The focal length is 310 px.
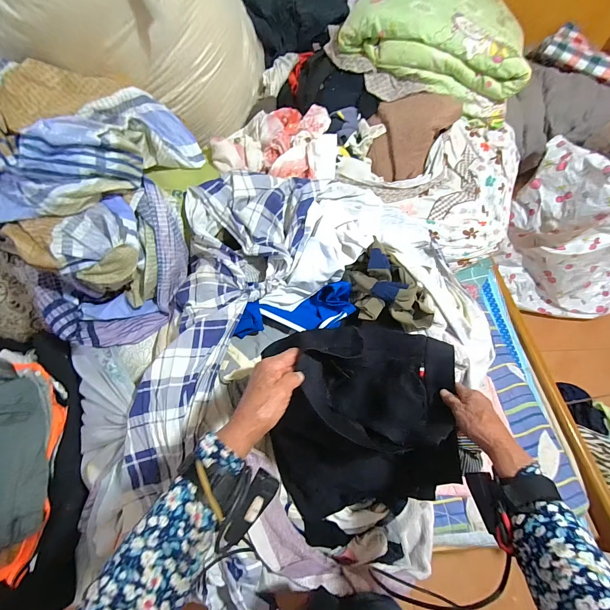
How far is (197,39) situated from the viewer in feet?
2.42

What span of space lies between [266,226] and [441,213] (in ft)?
1.67

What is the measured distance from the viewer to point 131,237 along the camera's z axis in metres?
0.58

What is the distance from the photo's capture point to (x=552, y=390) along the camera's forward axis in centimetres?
85.2

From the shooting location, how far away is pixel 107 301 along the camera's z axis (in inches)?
27.19

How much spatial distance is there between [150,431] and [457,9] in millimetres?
1266

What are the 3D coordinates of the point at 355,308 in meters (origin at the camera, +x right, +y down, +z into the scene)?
(0.106, 0.008, 0.655)

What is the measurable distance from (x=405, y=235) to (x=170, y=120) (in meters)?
0.63

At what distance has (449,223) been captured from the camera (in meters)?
0.89

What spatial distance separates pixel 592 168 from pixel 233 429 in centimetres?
136.1

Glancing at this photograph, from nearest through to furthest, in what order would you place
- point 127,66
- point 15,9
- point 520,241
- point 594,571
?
1. point 594,571
2. point 15,9
3. point 127,66
4. point 520,241

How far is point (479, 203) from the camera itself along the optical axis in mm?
916

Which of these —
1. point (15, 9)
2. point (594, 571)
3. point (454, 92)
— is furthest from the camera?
point (454, 92)

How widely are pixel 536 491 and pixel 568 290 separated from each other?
4.669ft

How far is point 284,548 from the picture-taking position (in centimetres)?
56.1

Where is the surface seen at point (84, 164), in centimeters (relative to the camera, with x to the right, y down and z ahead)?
(-38.5, -24.4, 52.5)

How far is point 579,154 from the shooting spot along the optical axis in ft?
3.56

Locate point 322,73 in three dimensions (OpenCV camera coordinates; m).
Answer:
(0.048, -0.683, 0.925)

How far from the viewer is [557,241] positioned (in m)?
1.29

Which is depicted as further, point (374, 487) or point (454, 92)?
point (454, 92)

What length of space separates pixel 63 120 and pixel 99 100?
0.298 feet

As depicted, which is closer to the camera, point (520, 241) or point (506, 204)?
point (506, 204)

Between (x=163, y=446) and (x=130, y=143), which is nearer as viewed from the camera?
(x=163, y=446)
